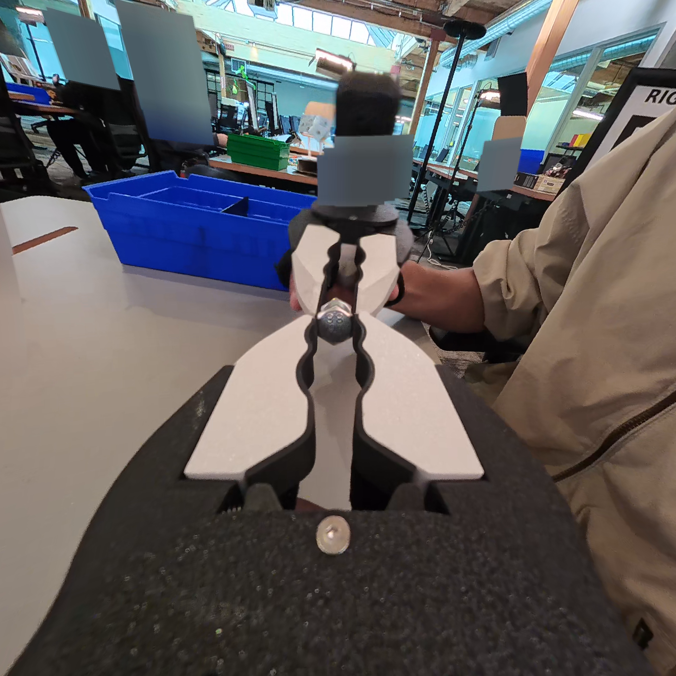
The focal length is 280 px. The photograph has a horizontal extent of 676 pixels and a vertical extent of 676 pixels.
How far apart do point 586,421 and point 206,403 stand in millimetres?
366

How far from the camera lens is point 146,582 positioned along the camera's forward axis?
0.04 m

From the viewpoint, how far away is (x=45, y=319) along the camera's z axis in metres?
0.30

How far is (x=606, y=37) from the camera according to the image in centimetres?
329.8

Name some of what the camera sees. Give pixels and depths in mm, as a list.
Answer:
- grey table (128,329): 309 mm
- steel bolt (332,325): 129 mm
- blue bin (190,226): 371 mm

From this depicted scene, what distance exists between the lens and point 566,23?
9.143ft

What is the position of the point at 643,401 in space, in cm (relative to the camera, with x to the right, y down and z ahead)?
(27.2, 5.7, 25.2)

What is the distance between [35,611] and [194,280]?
360 mm

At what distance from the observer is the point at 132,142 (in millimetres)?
2911

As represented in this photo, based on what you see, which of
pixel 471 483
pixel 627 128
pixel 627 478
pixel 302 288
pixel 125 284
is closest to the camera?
pixel 471 483

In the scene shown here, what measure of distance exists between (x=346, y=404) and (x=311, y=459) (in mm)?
198

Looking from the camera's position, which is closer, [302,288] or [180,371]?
[302,288]

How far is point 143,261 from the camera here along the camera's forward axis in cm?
41.4

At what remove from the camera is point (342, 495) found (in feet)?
0.67

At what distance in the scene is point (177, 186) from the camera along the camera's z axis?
52.7 centimetres

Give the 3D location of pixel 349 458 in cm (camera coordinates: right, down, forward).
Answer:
(0.9, 9.6, 22.7)

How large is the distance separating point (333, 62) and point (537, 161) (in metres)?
1.66
